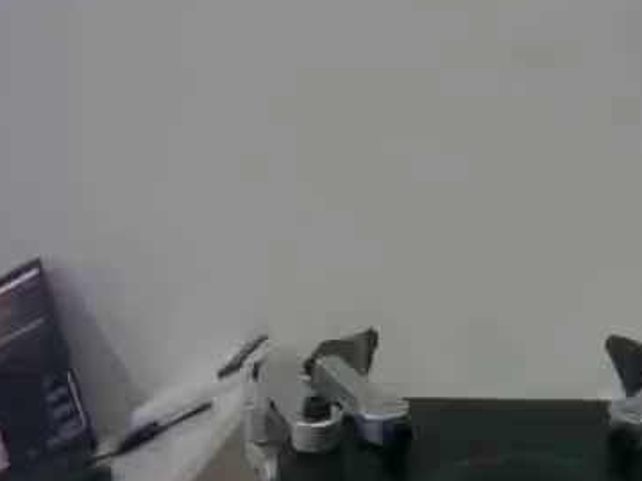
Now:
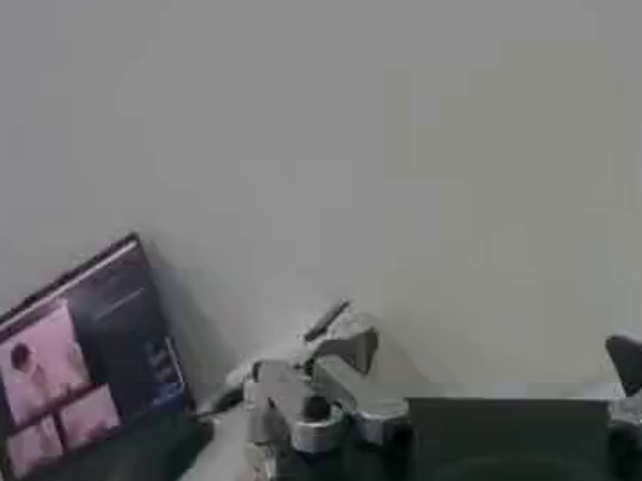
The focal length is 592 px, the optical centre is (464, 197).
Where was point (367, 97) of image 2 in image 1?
[293, 129]
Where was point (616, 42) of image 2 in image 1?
[540, 87]
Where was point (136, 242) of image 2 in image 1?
[38, 269]
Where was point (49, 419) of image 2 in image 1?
out of view
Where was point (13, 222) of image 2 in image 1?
out of view
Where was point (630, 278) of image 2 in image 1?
[549, 316]
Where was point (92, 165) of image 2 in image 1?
out of view
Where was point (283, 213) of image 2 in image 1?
[201, 243]
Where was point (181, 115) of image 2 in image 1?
[95, 138]
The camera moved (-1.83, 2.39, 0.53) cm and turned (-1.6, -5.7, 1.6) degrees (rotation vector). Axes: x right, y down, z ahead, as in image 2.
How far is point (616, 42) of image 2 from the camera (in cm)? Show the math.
Same point in image 1: (540, 87)
Lens distortion: small
Corrected for the turn = (540, 87) rotated by (1.6, 5.7, -1.6) degrees = (598, 65)
Parallax in y = 65 - 42 = 23 px
Pixels from centre = 65 - 197 = -132 px
Depth = (focal length · move down - pixels from centre · move ahead) / parallax = (592 · 2.39 - (-132) · 0.53) / 23 = (1414.88 - (-69.96)) / 23 = 1484.84 / 23 = 64.6 cm
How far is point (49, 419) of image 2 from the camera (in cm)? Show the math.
Same point in image 1: out of view, so can't triangulate
Estimated depth ≈ 82.6 cm
